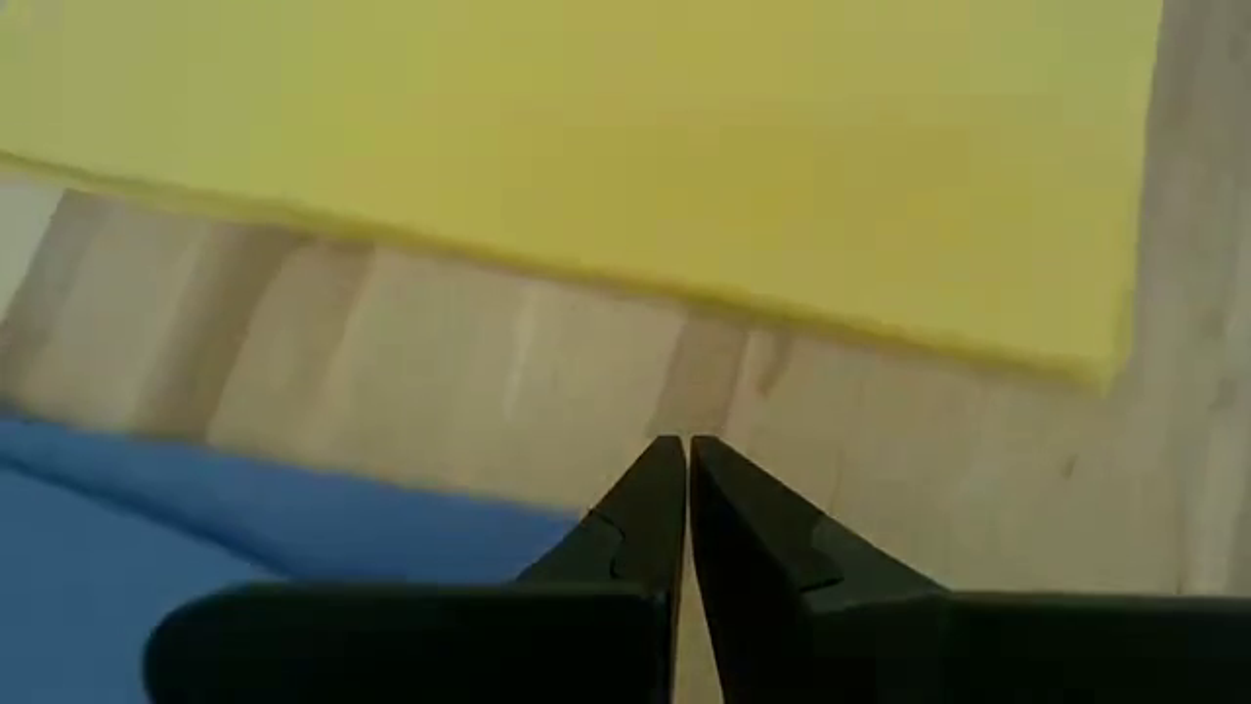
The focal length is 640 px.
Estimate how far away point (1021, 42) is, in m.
0.160
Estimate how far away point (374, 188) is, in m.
0.166
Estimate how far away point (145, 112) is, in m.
0.178
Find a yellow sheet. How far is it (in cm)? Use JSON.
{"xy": [845, 163], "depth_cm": 15.7}
